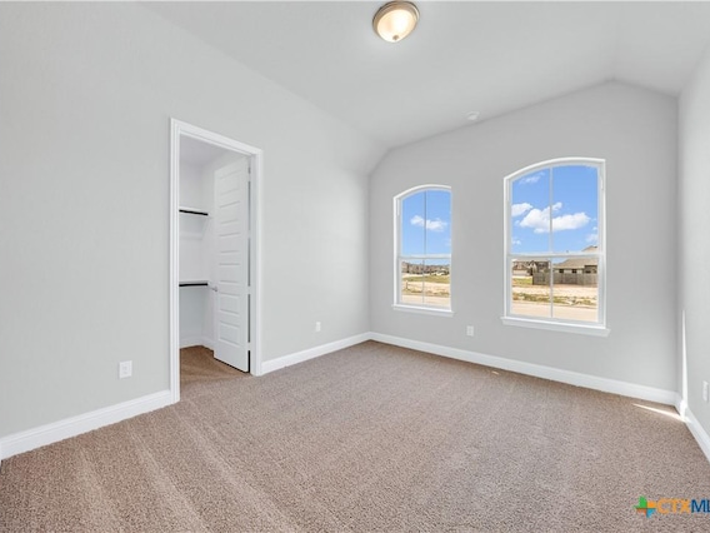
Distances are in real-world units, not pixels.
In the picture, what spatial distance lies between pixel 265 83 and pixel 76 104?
58.1 inches

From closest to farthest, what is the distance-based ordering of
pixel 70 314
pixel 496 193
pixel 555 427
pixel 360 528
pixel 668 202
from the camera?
pixel 360 528 → pixel 70 314 → pixel 555 427 → pixel 668 202 → pixel 496 193

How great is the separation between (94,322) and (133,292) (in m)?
0.30

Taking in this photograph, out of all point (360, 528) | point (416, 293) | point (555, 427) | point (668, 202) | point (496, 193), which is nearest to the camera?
point (360, 528)

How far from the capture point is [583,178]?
3178 millimetres

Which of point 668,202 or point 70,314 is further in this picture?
point 668,202

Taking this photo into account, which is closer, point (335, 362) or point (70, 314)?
point (70, 314)

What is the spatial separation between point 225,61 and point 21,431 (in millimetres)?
2921

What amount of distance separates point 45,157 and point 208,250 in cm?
256

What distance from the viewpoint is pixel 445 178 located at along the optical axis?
13.0 ft

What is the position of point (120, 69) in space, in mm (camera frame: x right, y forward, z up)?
(-1661, 2107, 1390)

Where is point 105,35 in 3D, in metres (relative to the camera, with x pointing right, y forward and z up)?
(-1.66, 1.97, 1.53)

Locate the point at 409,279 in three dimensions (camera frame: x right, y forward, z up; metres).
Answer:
(0.76, 4.44, -0.19)

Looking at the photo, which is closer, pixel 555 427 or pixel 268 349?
pixel 555 427

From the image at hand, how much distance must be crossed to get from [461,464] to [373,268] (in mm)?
3076

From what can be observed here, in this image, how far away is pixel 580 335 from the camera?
308 centimetres

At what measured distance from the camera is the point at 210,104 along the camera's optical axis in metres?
2.62

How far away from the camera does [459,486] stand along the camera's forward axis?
65.4 inches

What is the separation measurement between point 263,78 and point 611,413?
406 cm

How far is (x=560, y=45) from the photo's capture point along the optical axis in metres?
2.45

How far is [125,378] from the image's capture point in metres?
2.20

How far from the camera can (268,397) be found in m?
2.66

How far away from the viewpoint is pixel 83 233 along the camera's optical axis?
6.56 ft
